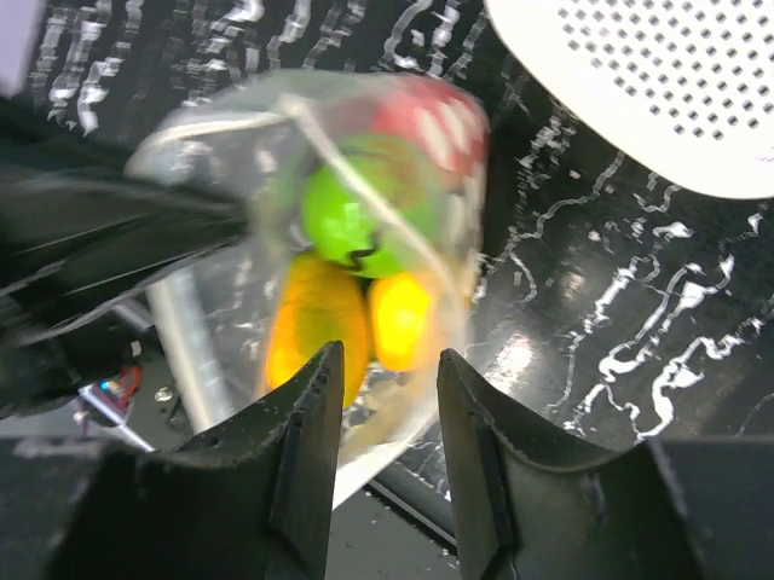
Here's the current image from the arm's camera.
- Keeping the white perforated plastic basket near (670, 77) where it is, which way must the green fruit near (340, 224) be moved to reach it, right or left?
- right
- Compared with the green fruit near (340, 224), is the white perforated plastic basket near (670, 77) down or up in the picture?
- up
